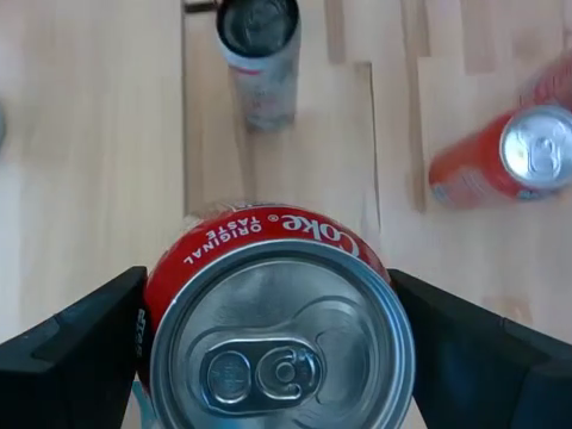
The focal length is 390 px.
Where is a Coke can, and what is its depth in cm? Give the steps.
Location: (522, 159)
Opposite edges: (499, 116), (519, 199)
Size in pixels = √((519 - 499)² + (199 - 116)²) = 85 px
Actual size ≈ 5.8 cm
Distance from the camera = focal length · actual size / size in pixels = 390 · 5.8 / 85 = 26.6 cm
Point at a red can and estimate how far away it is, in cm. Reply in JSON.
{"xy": [570, 84], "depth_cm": 29.8}
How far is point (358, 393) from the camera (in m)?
0.077
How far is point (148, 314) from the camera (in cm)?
8.5
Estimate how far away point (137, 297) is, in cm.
9.0
